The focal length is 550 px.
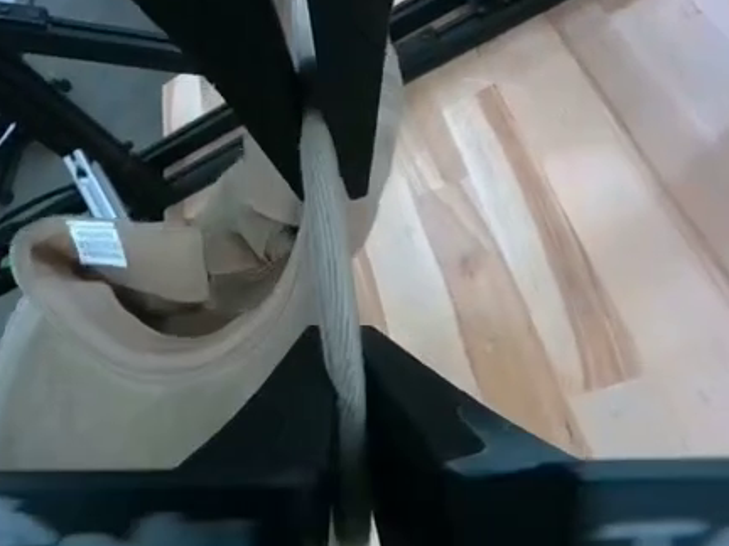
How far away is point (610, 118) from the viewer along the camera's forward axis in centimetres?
37.4

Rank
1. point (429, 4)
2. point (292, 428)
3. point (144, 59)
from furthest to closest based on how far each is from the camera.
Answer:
point (429, 4) > point (144, 59) > point (292, 428)

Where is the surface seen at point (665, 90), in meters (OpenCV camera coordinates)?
(0.189, -0.116, 0.368)

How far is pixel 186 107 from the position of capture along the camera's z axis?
56.1 centimetres

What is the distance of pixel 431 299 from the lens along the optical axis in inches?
14.56

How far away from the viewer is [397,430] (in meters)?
0.07

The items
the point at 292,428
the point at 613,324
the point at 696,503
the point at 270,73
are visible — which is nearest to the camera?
the point at 696,503

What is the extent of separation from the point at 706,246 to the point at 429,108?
213 millimetres

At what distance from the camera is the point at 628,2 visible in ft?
1.33

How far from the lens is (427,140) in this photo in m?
0.43

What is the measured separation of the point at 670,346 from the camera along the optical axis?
30.7 cm

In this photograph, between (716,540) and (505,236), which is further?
(505,236)

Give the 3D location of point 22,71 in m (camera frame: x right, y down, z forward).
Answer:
(-0.246, -0.146, 0.365)

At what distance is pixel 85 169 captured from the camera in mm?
437

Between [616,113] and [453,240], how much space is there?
13.2cm

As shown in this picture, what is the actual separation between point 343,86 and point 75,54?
0.36 metres

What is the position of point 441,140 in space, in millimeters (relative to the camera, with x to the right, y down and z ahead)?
(56, -100, 421)

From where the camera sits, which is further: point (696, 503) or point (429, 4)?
point (429, 4)

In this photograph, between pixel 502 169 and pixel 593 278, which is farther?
pixel 502 169

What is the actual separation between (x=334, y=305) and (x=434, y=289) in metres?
0.29

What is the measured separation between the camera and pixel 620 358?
31.3 cm

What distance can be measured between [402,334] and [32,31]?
1.058 ft

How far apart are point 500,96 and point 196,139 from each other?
0.28m
